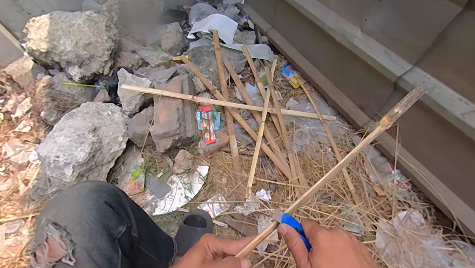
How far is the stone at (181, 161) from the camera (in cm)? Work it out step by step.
Opposite edges: (181, 149), (181, 173)
Real size: about 9.8 cm
Apparent size = 173 - 149 = 24 px
Focal length: about 210 px
Distance = focal length * real size / apparent size = 210 * 9.8 / 24 = 85.8 cm
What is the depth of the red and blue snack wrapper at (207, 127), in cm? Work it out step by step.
Opposite edges: (207, 104), (210, 144)
Real size: about 17.7 cm
Apparent size = sqrt((210 - 207)^2 + (144 - 104)^2) = 40 px
Distance = focal length * real size / apparent size = 210 * 17.7 / 40 = 92.9 cm
